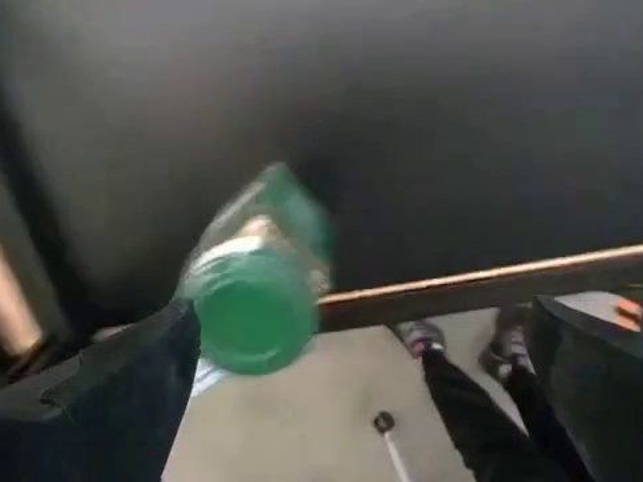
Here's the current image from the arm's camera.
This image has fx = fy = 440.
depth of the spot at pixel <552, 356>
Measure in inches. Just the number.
3.7
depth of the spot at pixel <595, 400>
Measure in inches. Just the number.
3.2
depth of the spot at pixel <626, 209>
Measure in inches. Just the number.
9.5
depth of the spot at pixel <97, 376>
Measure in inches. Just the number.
2.6
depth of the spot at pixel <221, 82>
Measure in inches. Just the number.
8.7
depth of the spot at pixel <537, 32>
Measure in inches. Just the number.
8.1
